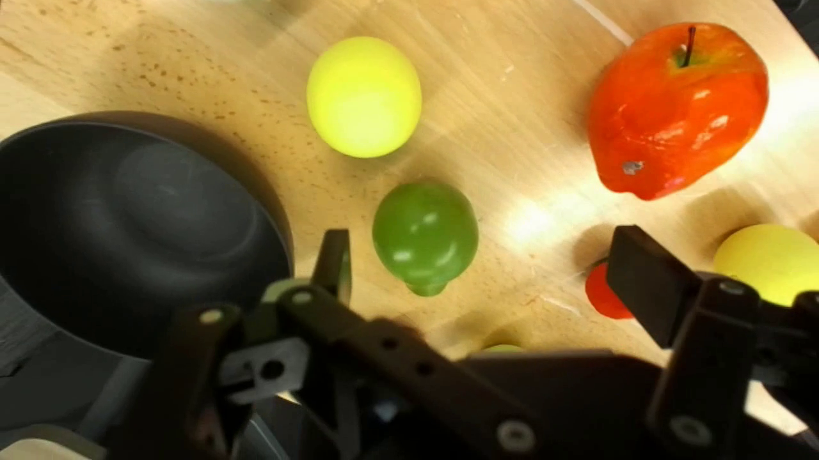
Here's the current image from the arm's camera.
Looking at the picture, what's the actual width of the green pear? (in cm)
6.2 centimetres

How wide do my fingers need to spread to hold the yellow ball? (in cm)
5.4 centimetres

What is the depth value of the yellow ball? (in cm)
20.5 centimetres

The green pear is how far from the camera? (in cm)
25.4 centimetres

